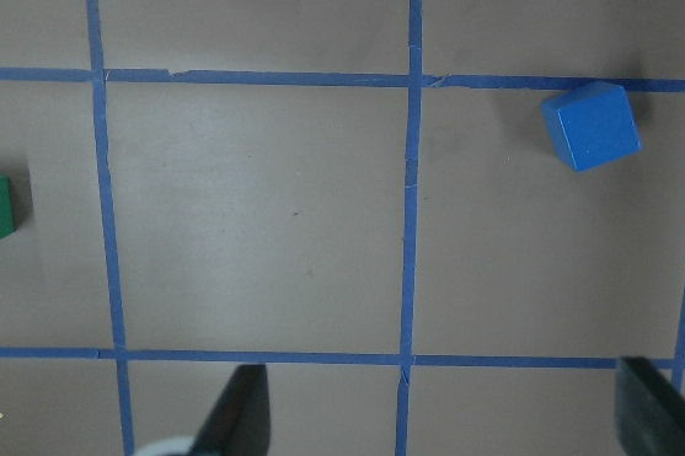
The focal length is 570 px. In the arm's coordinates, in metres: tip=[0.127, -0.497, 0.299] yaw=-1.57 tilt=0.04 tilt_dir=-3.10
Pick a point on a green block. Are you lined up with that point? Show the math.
Green block: at (6, 215)
Spot straight below the gripper: (411, 183)
Error right in the image ≈ -0.326 m
Error up in the image ≈ -0.018 m
Image right, in the arm's axes = (cos(yaw), sin(yaw)) = (cos(-1.57), sin(-1.57)) = (0.001, -1.000)
Image up, in the arm's axes = (-sin(yaw), cos(yaw)) = (1.000, 0.001)
Move = error right × image right + error up × image up = -0.326 × (0.001, -1.000) + (-0.018) × (1.000, 0.001) = (-0.018, 0.326) m
Target = tip + move = (0.127, -0.497) + (-0.018, 0.326) = (0.109, -0.171) m
Distance to move = √((-0.018)² + 0.326²) = 0.326 m
Lined up (within 0.02 m)? 0.326 ≥ 0.02, so no
